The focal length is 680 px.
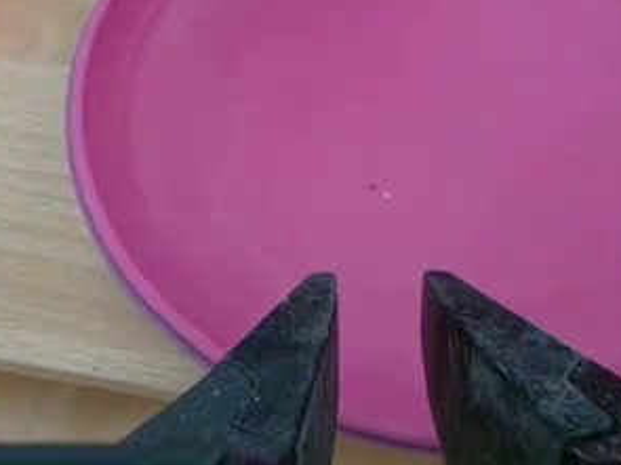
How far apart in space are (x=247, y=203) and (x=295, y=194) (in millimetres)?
13

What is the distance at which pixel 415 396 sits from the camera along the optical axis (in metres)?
0.144

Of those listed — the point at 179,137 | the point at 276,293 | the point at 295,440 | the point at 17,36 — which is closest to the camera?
the point at 295,440

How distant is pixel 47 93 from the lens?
21.1cm

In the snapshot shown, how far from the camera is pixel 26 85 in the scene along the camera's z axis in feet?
0.701

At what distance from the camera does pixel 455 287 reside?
0.100m

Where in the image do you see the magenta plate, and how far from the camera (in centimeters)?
(493, 93), 19.0 centimeters

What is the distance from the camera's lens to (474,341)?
0.080 m

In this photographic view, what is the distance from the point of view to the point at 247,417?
0.207 ft

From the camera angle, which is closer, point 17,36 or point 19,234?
point 19,234

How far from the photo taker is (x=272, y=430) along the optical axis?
61mm

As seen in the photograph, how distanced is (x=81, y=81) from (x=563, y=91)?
0.426 feet

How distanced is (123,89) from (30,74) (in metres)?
0.051

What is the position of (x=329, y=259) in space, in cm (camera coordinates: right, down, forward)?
(0.5, 0.7, 16.8)

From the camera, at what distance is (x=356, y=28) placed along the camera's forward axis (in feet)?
0.669

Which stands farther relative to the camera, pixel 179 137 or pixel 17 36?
pixel 17 36

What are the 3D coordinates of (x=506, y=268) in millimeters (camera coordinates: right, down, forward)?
(47, 9, 164)
